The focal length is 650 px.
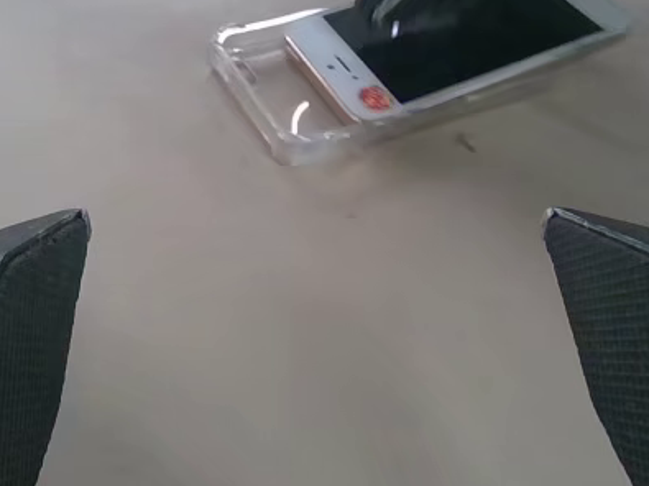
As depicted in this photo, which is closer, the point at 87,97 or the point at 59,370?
the point at 59,370

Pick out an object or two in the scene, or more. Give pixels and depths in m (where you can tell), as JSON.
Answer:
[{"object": "clear plastic phone case", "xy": [263, 87]}, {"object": "white smartphone", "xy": [459, 48], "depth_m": 0.222}]

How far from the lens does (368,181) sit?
190 mm

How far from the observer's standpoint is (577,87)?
23.6 cm

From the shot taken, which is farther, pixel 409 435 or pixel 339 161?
pixel 339 161

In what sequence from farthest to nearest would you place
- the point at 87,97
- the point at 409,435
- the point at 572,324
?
the point at 87,97 → the point at 409,435 → the point at 572,324

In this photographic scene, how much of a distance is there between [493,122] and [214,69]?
0.306 ft

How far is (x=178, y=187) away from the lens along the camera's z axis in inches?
6.88

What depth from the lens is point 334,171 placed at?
0.191 m

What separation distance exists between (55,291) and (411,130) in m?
0.146

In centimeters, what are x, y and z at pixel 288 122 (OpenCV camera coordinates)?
(-1.1, -3.8, 20.0)

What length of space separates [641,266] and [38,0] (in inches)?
8.31

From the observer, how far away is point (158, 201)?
170 millimetres

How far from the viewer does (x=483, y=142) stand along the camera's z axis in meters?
0.210

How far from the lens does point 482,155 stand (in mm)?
206

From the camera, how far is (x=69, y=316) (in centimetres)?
8.9

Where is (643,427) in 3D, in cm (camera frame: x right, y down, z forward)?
(3.8, 2.2, 8.2)

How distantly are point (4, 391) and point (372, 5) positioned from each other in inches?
7.06
